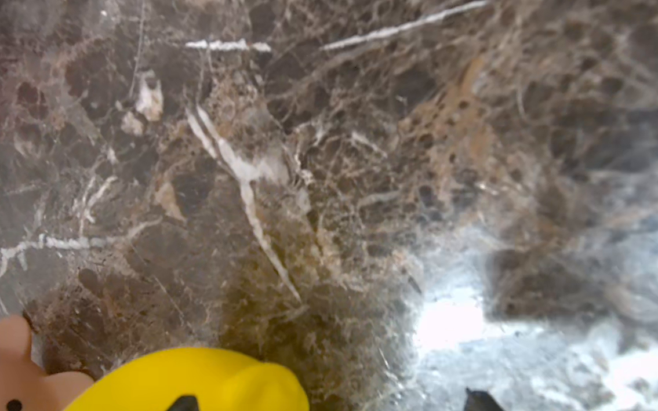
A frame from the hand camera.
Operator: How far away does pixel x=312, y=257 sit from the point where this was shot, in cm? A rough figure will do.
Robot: Somewhere near 13 centimeters.
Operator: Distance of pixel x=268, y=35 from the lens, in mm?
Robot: That's 106 millimeters.
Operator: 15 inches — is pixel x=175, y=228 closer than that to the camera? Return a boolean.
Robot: true
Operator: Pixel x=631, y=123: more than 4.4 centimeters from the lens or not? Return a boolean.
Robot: true
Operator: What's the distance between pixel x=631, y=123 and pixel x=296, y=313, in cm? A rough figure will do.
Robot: Looks like 11 centimeters.
